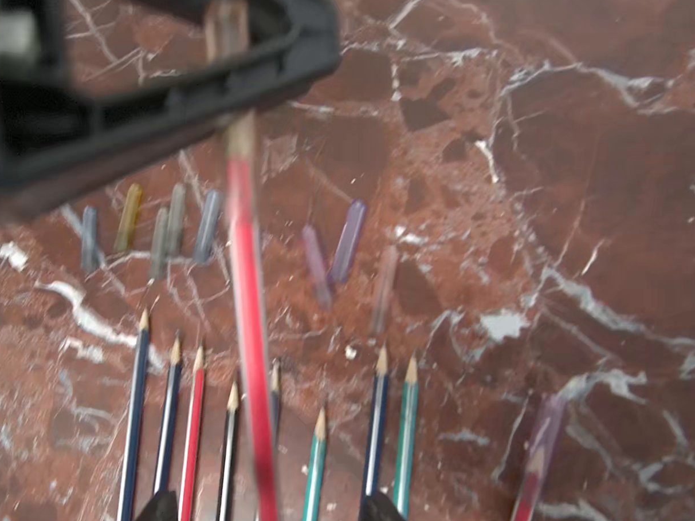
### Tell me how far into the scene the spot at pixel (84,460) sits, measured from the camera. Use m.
roughly 0.201 meters

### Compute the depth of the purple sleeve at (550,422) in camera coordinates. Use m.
roughly 0.200 meters

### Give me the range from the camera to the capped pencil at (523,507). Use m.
roughly 0.187 meters

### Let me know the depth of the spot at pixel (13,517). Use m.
roughly 0.191 meters

